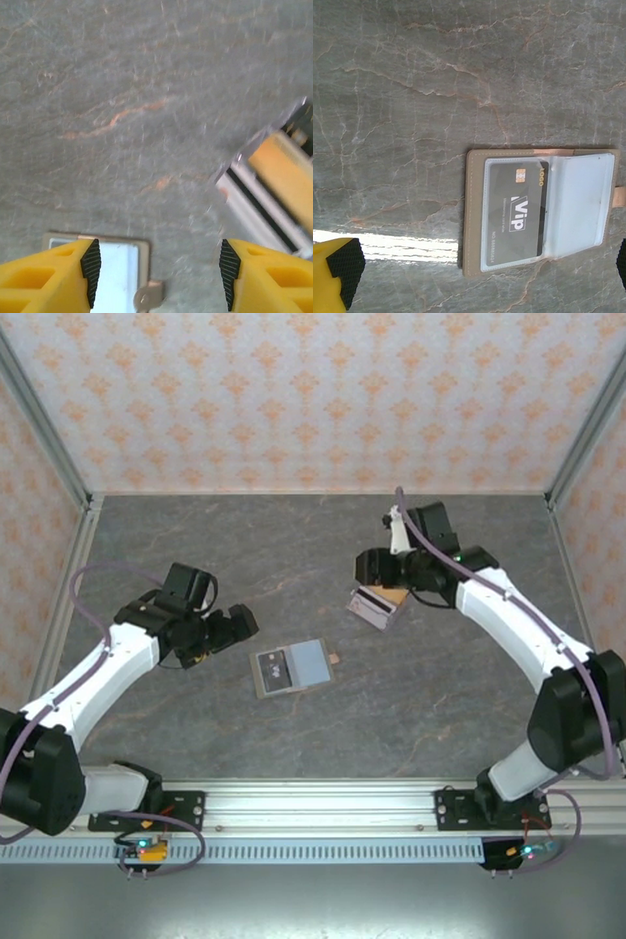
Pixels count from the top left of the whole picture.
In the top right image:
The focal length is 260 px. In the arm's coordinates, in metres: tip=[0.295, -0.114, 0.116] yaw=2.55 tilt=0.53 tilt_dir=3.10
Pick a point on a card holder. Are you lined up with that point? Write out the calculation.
Card holder: pixel (473, 213)
Going straight down, the gripper lands at: (425, 178)
Error right in the picture ≈ 0.034 m
Error up in the picture ≈ -0.031 m
Picture right, in the arm's axes = (cos(yaw), sin(yaw)) = (cos(2.55), sin(2.55)) = (-0.830, 0.558)
Picture up, in the arm's axes = (-sin(yaw), cos(yaw)) = (-0.558, -0.830)
Move = error right × picture right + error up × picture up = 0.034 × (-0.830, 0.558) + (-0.031) × (-0.558, -0.830) = (-0.011, 0.045) m
New position = tip + move = (0.295, -0.114) + (-0.011, 0.045) = (0.284, -0.069) m
Length of the move = √((-0.011)² + 0.045²) = 0.046 m
Lined up (within 0.02 m)? 0.046 ≥ 0.02, so no
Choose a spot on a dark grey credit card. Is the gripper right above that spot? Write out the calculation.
Dark grey credit card: pixel (516, 213)
Going straight down, the gripper lands at: (425, 178)
Error right in the picture ≈ 0.071 m
Error up in the picture ≈ -0.037 m
Picture right, in the arm's axes = (cos(yaw), sin(yaw)) = (cos(2.55), sin(2.55)) = (-0.830, 0.558)
Picture up, in the arm's axes = (-sin(yaw), cos(yaw)) = (-0.558, -0.830)
Move = error right × picture right + error up × picture up = 0.071 × (-0.830, 0.558) + (-0.037) × (-0.558, -0.830) = (-0.038, 0.070) m
New position = tip + move = (0.295, -0.114) + (-0.038, 0.070) = (0.257, -0.044) m
Length of the move = √((-0.038)² + 0.070²) = 0.080 m
Lined up (within 0.02 m)? 0.080 ≥ 0.02, so no
